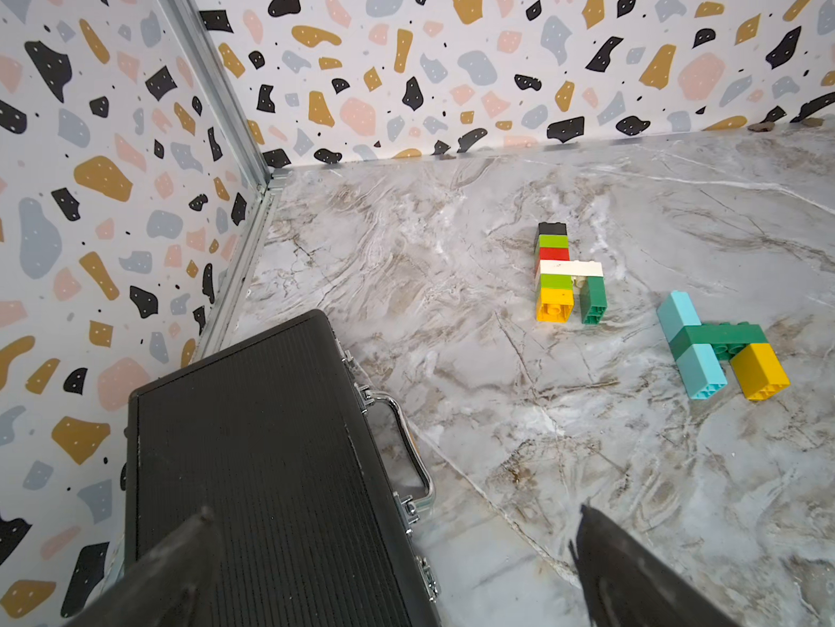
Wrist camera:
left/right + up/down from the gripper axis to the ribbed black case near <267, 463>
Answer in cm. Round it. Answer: 10 left; 14 down
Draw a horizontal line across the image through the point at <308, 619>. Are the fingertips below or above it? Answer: above
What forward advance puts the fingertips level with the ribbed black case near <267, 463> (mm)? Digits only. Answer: 149
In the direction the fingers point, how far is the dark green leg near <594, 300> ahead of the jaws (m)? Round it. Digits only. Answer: 0.28
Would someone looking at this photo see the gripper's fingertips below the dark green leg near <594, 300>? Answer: yes
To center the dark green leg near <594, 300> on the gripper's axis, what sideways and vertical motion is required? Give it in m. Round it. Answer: 0.20 right; 0.06 down
